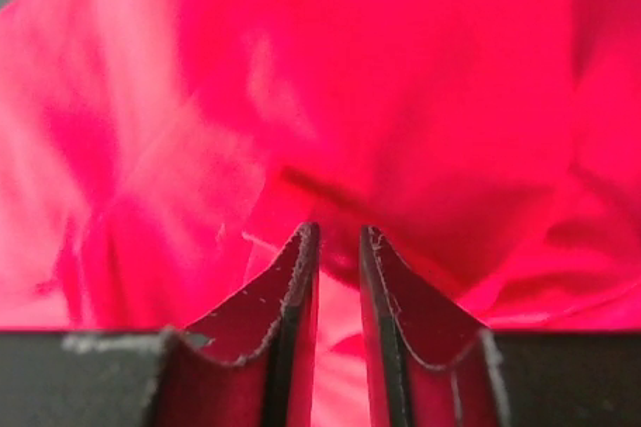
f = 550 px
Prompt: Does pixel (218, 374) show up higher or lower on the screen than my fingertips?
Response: lower

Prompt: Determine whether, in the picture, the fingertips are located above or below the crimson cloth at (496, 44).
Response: below

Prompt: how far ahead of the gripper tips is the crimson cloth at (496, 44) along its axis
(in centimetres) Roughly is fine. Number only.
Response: 2

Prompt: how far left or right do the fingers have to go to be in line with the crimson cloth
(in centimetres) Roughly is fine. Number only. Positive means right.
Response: +4

